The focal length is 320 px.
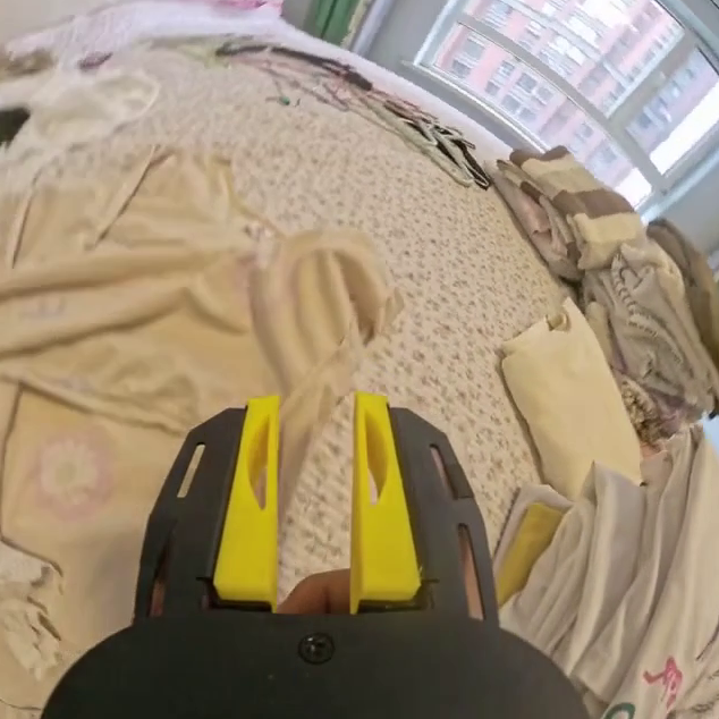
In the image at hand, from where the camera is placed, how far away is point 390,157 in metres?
0.638

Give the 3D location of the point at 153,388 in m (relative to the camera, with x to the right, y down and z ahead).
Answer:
(-0.162, 0.019, 0.217)

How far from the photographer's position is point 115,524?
0.163m

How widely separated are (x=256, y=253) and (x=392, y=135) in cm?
64.7

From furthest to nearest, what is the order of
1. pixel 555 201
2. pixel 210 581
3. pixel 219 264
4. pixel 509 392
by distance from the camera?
pixel 555 201, pixel 509 392, pixel 219 264, pixel 210 581

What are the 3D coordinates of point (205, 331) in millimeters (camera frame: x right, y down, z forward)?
(-135, -28, 261)

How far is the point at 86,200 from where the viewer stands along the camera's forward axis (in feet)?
0.856

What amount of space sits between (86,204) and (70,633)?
1.400 ft

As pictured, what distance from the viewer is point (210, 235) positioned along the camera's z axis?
1.012 ft

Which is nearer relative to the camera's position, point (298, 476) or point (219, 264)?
point (298, 476)

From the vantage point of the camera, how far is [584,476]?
1.116 ft

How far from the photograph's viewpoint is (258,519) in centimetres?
6.6

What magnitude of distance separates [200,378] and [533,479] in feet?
1.336

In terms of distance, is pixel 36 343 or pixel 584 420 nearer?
pixel 36 343

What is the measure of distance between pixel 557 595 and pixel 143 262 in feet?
1.626

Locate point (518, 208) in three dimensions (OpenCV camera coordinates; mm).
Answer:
(417, -397, 738)

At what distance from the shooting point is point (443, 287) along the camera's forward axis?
46.5 centimetres

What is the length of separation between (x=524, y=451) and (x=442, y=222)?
1.400 ft

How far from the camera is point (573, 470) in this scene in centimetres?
34.5

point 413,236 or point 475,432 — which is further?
point 413,236

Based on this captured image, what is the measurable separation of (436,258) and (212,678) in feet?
1.753

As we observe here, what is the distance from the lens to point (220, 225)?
12.97 inches

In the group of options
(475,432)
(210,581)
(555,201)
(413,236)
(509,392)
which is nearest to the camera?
(210,581)
